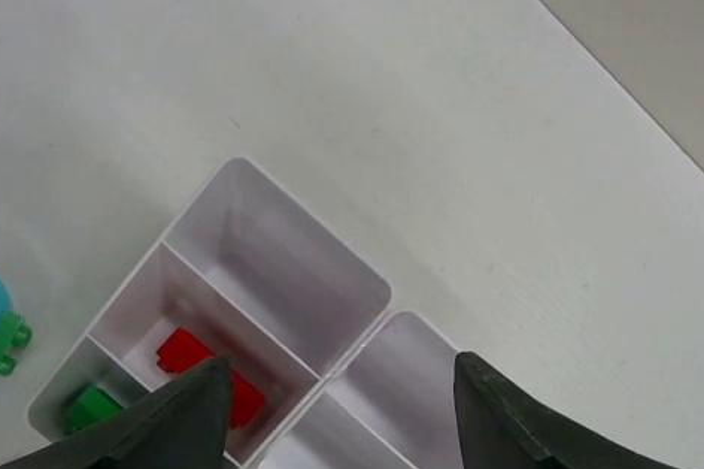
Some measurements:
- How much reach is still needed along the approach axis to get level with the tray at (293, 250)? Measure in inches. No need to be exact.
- About 5 in.
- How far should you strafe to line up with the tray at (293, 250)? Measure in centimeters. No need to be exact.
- For the tray at (293, 250): 3 cm left.
